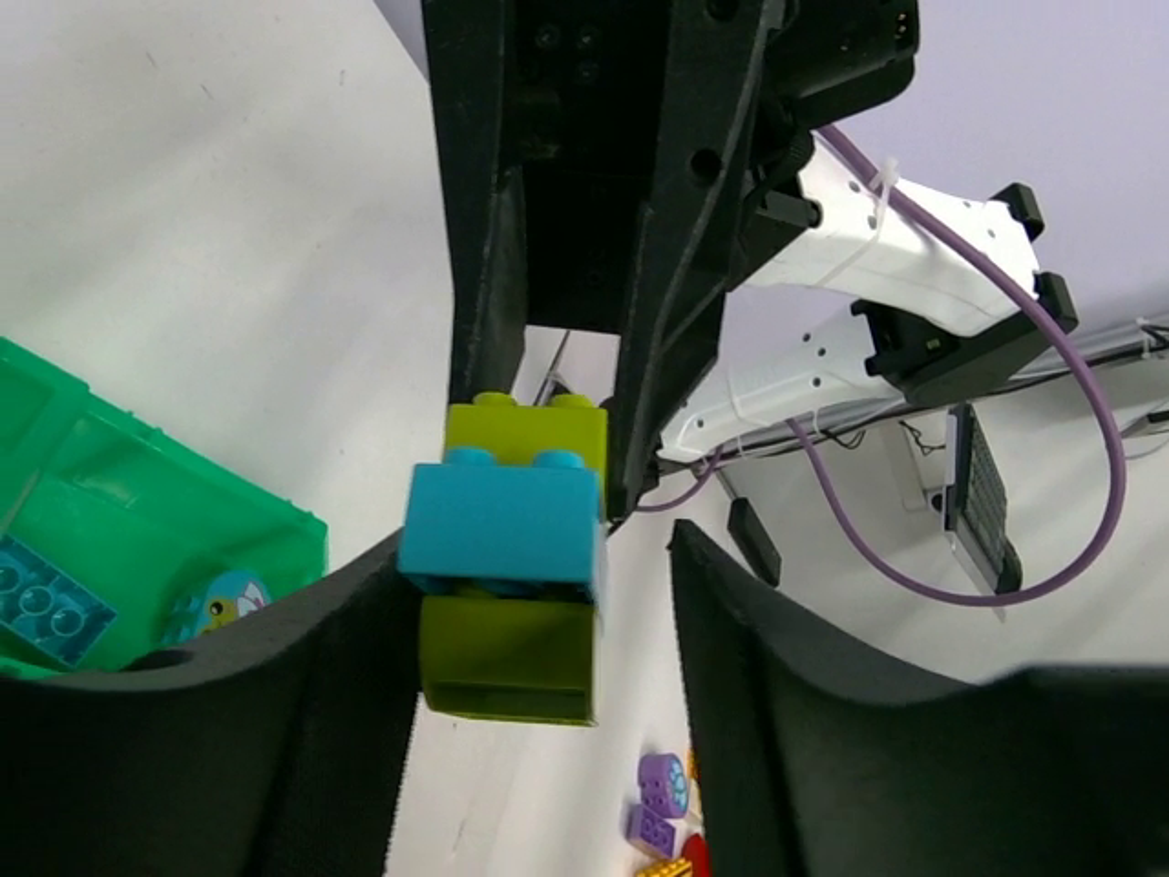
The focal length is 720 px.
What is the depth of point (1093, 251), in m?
0.73
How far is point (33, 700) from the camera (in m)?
0.04
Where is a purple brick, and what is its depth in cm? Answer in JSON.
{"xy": [663, 781], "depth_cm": 72.6}
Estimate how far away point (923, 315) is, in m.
0.43
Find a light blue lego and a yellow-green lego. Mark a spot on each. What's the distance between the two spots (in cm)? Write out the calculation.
Light blue lego: pixel (514, 530), depth ≈ 11.5 cm
Yellow-green lego: pixel (497, 424), depth ≈ 14.2 cm
Offset across the image ≈ 1.9 cm
Depth offset = 14.2 − 11.5 = 2.7 cm
Straight-line distance = √(offset across the image² + depth offset²) = √(1.9² + 2.7²) = 3.3 cm
